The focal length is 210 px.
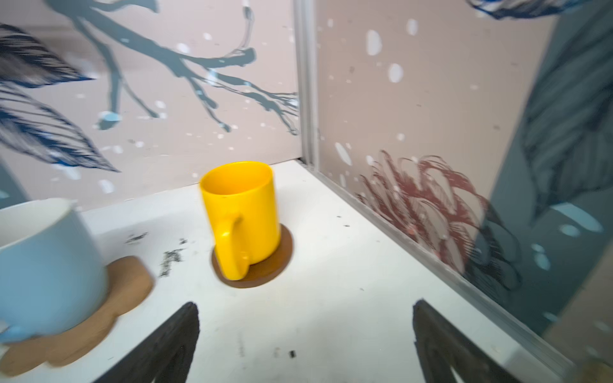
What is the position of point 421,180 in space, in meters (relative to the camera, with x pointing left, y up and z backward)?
(-0.170, 0.012, -0.312)

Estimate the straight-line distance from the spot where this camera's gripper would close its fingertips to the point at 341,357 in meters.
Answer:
0.129

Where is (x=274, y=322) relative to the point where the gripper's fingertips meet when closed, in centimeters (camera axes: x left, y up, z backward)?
(3.1, -7.3, -11.9)

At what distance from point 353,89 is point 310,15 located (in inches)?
7.82

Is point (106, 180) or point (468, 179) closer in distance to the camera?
point (468, 179)

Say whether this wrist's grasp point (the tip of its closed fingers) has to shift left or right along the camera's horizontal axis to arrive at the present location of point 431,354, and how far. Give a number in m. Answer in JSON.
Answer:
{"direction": "right", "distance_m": 0.048}

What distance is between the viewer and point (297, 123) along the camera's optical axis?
22.82 inches

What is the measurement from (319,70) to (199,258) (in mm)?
427

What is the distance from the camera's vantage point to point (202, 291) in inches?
9.81

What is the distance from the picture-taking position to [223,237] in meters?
0.188

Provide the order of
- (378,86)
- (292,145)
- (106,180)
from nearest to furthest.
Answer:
(378,86) → (106,180) → (292,145)

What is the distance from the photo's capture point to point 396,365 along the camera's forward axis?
180mm

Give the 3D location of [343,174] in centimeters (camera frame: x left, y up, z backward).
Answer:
(-9.0, 3.2, -50.2)

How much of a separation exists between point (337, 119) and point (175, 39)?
0.347m

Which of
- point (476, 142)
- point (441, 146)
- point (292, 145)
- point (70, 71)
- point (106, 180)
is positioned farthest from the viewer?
point (292, 145)

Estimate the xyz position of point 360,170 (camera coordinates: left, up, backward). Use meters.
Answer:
(-0.114, 0.036, -0.436)

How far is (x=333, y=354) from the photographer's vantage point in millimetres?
189

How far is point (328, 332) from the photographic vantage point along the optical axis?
205mm

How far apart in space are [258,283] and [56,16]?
0.502m

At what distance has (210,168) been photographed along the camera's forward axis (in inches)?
20.71

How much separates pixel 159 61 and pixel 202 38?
9.2 cm

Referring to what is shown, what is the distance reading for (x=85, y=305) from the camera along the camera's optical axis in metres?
0.214

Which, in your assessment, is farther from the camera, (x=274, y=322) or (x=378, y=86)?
(x=378, y=86)

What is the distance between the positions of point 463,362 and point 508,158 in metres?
0.228

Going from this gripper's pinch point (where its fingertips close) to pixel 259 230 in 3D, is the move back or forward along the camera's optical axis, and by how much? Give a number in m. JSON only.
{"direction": "forward", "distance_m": 0.140}

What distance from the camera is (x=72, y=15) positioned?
0.346m
